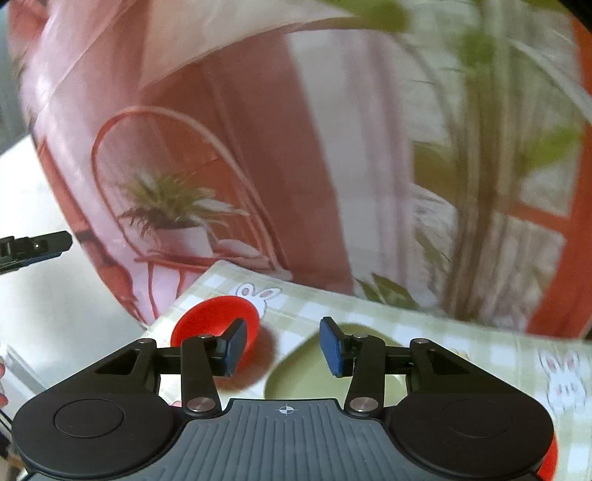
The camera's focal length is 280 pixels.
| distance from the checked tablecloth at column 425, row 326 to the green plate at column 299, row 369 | 0.166 m |
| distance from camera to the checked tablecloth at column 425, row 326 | 0.308 m |
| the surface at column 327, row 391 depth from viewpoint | 0.266 m |
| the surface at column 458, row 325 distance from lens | 0.296 m |
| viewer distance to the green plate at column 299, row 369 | 0.284 m |
